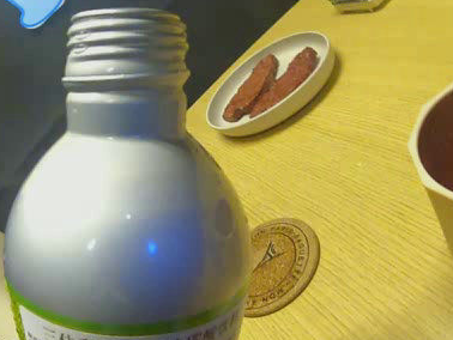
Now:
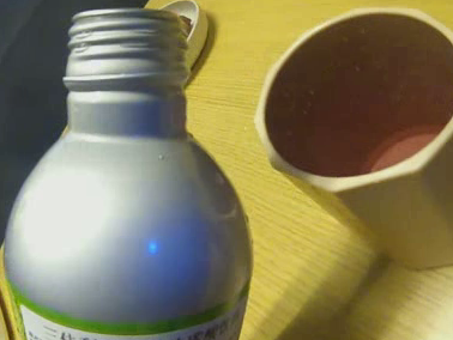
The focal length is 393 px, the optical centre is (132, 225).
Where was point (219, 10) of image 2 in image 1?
[346, 49]
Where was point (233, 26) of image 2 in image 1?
[358, 67]
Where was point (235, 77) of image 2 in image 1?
[354, 115]
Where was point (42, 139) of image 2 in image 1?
hidden
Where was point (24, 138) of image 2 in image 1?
hidden
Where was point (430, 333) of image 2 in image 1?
out of view
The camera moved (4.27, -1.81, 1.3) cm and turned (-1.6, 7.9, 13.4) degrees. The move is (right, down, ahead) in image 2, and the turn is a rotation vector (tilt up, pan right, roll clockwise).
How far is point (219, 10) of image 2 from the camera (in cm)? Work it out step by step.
Same point in image 1: (346, 49)
Lens distortion: too large to triangulate
Depth ≈ 41.7 cm
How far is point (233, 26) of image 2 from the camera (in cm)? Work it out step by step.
Same point in image 1: (358, 67)
Lens distortion: too large to triangulate
Depth ≈ 37.8 cm
